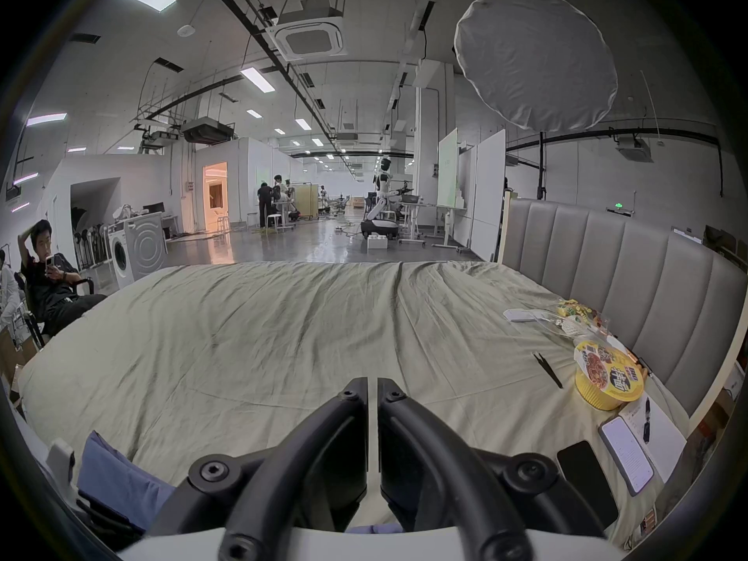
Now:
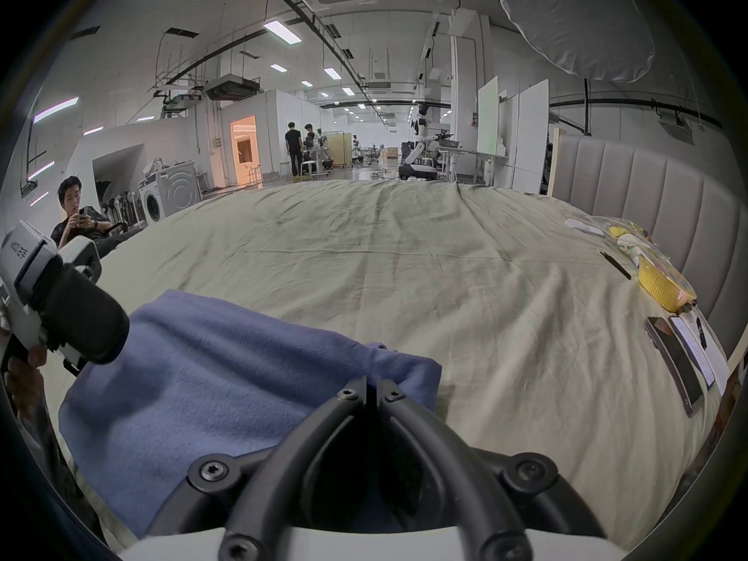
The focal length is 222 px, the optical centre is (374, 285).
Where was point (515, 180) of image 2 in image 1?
[473, 231]
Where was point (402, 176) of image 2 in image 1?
[364, 233]
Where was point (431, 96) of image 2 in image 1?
[397, 147]
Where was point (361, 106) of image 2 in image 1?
[330, 156]
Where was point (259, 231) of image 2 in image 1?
[197, 355]
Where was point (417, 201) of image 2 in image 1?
[346, 310]
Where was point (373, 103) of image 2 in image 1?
[342, 153]
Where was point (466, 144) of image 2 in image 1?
[427, 196]
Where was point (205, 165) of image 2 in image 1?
[176, 208]
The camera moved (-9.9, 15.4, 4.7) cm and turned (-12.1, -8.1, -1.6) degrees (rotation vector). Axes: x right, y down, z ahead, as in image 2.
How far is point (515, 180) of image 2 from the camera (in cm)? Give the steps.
Match in image 1: (473, 231)
Lens distortion: too large to triangulate
Depth ≈ 260.8 cm
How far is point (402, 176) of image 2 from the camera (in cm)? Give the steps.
Match in image 1: (364, 233)
Lens distortion: too large to triangulate
Depth ≈ 373.8 cm
